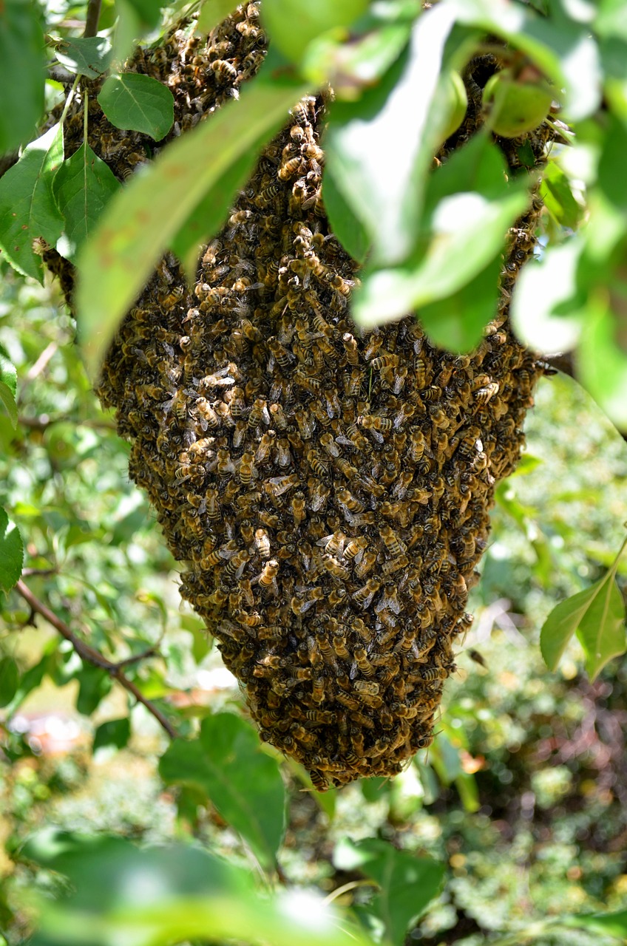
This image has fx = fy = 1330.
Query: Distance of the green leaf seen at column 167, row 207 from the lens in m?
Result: 0.387
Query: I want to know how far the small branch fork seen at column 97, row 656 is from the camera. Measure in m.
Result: 0.838
